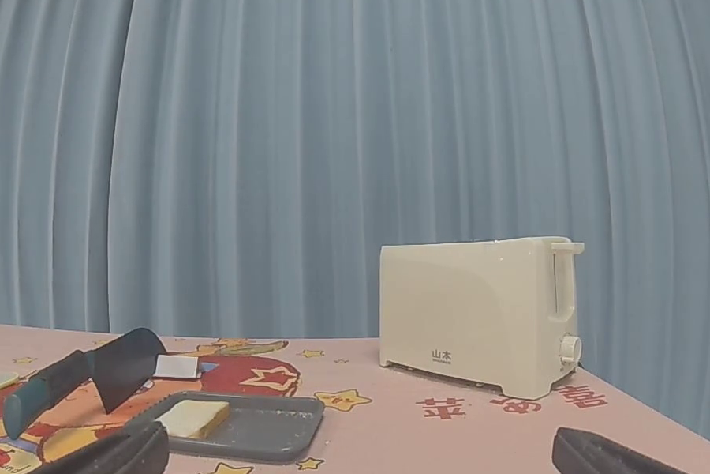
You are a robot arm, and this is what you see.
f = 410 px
### Suppose a half-photo thumbnail must include the cream toaster. Which half, left or right, should it show?
right

### Would pulling the cream toaster to the right bring it closer to the centre of the photo?
no

